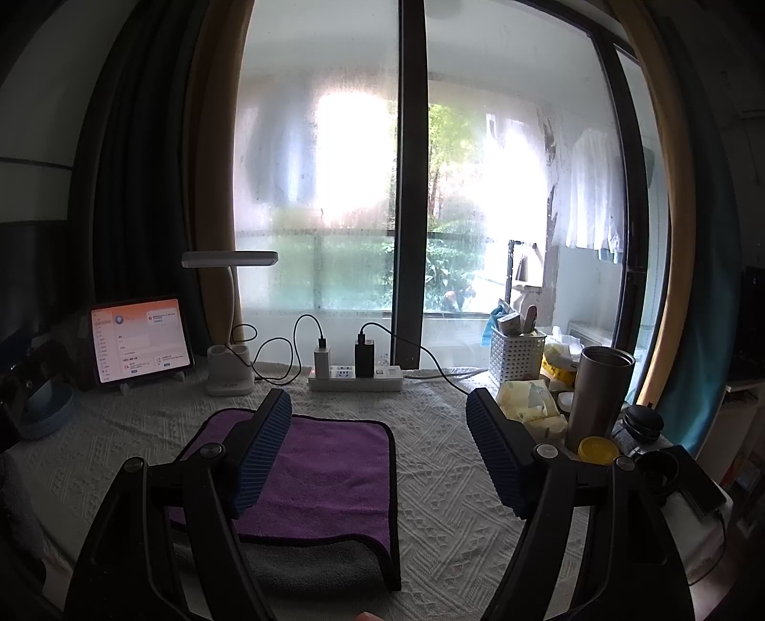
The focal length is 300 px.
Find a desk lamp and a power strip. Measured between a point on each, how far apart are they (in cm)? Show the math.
Desk lamp: at (229, 378), depth: about 54.0 cm
Power strip: at (388, 378), depth: about 57.9 cm
Gap across the image: about 32.6 cm
Depth gap = 57.9 - 54.0 = 3.9 cm
Total distance = sqrt(gap across the image^2 + depth gap^2) = sqrt(32.6^2 + 3.9^2) = 32.8 cm
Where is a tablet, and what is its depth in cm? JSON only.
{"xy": [139, 339], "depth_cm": 48.2}
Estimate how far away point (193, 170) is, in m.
0.507
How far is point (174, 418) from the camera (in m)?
0.393
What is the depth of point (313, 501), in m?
0.280
